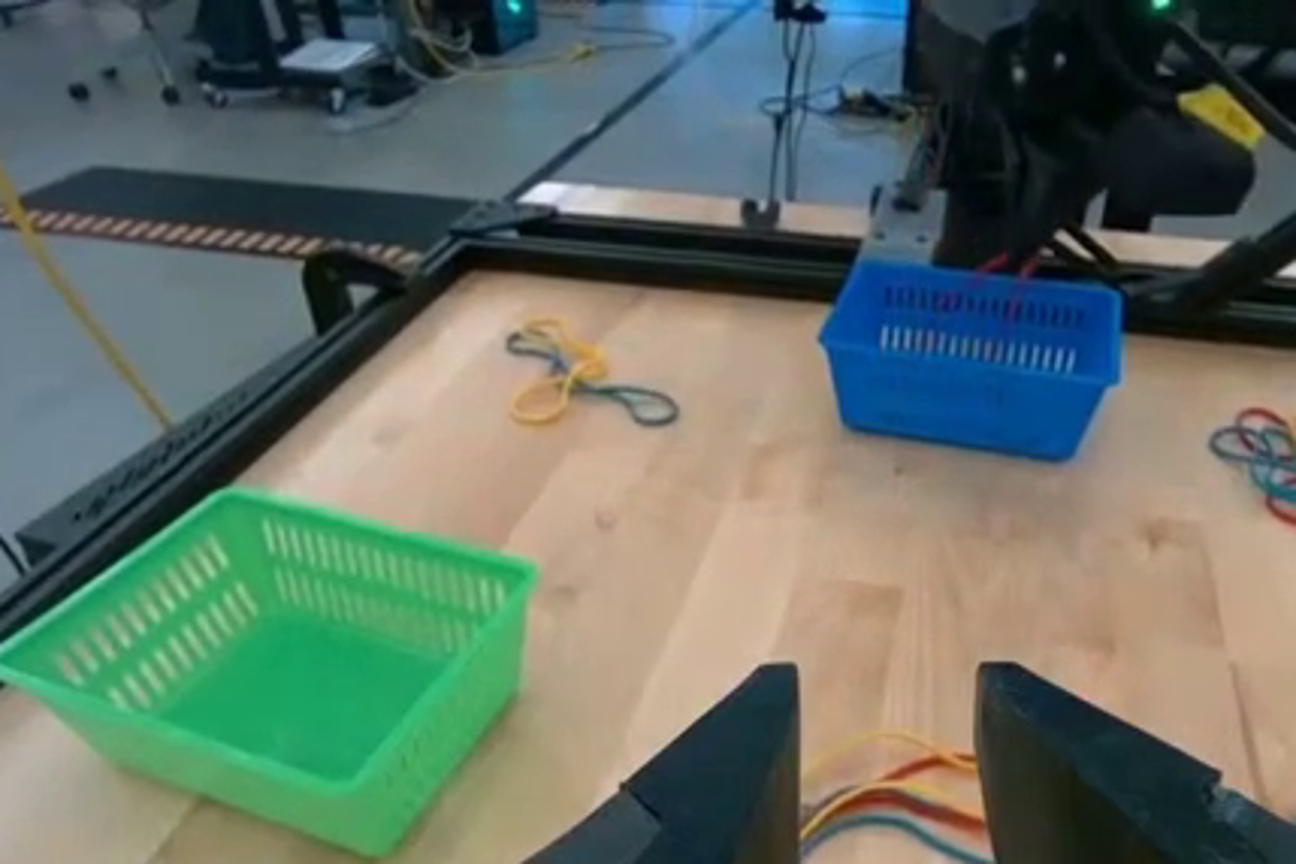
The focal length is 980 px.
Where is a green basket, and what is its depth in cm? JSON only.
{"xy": [282, 663], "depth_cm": 40.0}
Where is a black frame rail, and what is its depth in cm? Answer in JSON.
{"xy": [1243, 306], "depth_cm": 63.6}
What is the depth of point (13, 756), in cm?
36.3
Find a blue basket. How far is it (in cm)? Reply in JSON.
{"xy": [992, 367], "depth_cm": 48.9}
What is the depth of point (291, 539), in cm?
39.9
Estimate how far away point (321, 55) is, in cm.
430.9
